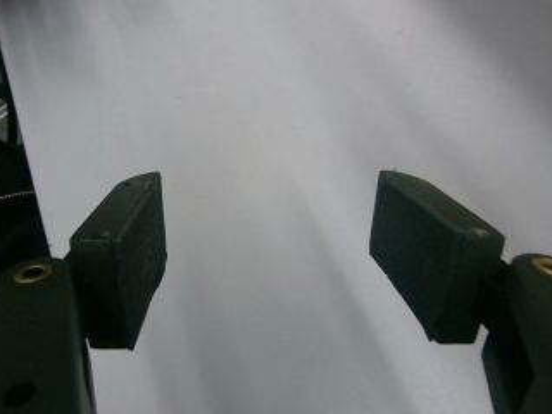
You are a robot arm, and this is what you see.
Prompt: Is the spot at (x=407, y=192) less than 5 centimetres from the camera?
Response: no

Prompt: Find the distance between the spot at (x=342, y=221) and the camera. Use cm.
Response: 19 centimetres

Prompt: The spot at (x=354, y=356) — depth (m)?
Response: 0.17 metres

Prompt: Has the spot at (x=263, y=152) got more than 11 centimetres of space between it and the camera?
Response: yes

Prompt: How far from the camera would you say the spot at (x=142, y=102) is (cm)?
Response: 24 centimetres

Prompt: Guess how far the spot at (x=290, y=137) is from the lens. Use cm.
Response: 21 centimetres

